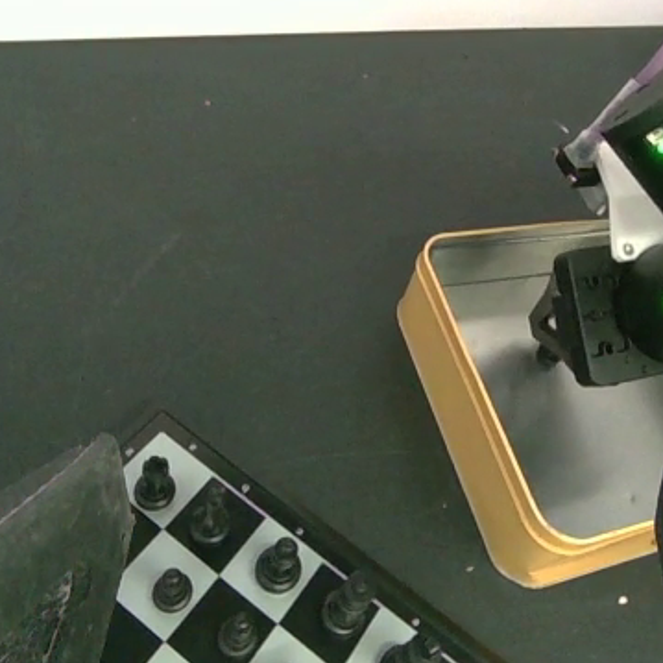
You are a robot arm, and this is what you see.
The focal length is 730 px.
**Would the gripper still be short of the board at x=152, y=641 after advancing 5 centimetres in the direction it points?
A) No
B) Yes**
B

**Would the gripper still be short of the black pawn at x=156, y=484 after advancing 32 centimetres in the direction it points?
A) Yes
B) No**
B

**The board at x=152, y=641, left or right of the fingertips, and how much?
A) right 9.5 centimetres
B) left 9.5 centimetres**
B

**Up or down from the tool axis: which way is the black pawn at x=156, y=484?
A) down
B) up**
A

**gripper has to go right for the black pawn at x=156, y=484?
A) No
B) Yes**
A

